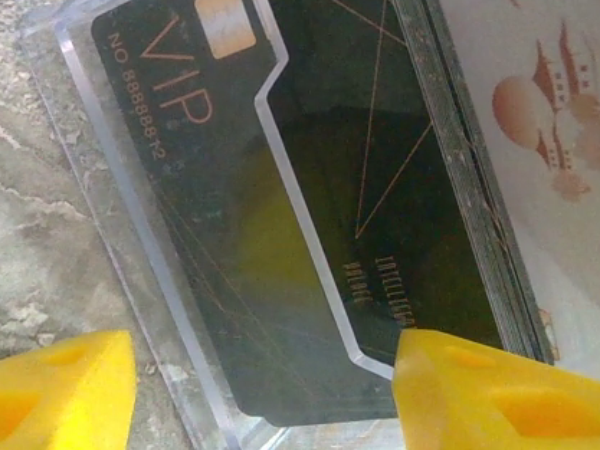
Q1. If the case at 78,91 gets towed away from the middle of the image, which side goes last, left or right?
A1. right

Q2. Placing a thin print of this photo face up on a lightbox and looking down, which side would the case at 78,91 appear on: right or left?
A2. left

